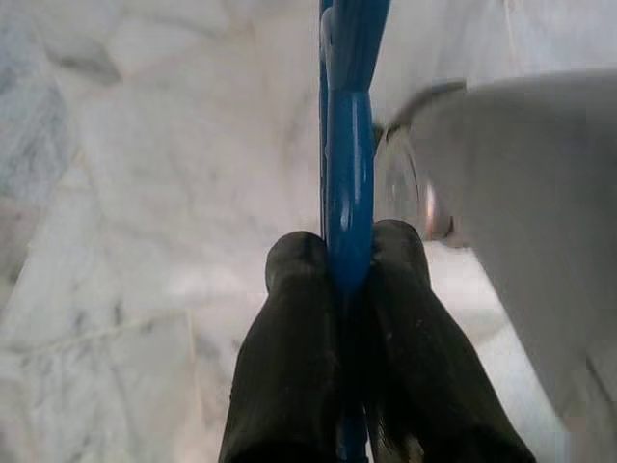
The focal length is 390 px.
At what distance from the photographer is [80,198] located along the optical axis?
640 mm

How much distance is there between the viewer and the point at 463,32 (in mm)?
551

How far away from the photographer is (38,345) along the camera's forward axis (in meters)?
0.694

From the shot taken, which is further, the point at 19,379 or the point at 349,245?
the point at 19,379

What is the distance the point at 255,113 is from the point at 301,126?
0.073 m

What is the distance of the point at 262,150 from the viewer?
0.602 metres

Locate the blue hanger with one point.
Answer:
(349, 146)

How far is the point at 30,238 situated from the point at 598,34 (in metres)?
0.945

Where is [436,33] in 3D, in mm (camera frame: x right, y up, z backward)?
(184, 290, -553)

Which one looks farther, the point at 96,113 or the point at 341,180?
the point at 96,113

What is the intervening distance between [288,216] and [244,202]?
75 mm

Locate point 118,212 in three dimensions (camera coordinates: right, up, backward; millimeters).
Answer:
(-319, 35, -639)

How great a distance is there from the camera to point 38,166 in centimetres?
63.7

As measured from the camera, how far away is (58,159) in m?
0.633

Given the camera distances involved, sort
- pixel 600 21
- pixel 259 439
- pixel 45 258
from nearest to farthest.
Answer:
pixel 259 439 → pixel 600 21 → pixel 45 258

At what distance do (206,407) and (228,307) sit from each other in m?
0.194

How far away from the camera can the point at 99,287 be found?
66.1 centimetres

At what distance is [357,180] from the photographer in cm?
7.4
